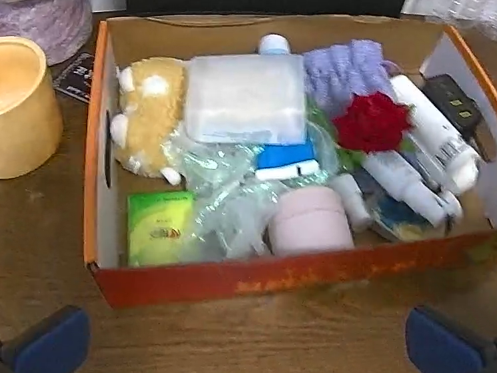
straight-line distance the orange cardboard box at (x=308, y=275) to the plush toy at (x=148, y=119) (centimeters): 15.8
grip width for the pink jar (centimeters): 5.1
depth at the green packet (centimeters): 34.0
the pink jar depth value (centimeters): 31.6
